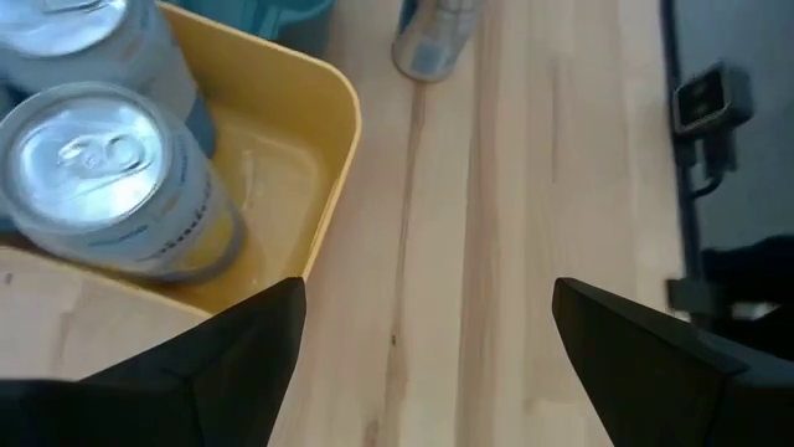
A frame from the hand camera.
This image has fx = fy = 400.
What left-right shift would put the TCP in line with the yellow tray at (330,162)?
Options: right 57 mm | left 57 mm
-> left 57 mm
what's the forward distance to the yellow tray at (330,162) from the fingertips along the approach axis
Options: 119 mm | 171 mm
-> 171 mm
